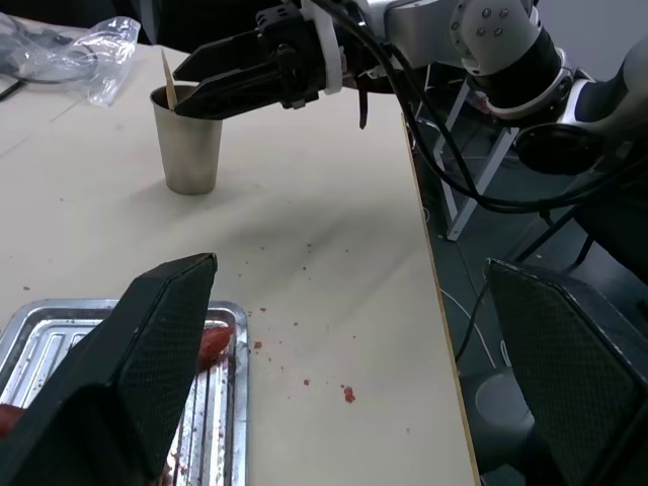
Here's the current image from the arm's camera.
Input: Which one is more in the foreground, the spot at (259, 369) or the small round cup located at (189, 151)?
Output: the spot at (259, 369)
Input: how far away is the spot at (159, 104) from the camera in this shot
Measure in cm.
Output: 32.0cm
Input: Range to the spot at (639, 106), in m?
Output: 0.268m
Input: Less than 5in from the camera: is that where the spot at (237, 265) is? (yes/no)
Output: no
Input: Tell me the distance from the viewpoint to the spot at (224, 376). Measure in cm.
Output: 22.9cm
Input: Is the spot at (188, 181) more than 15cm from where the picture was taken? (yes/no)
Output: yes
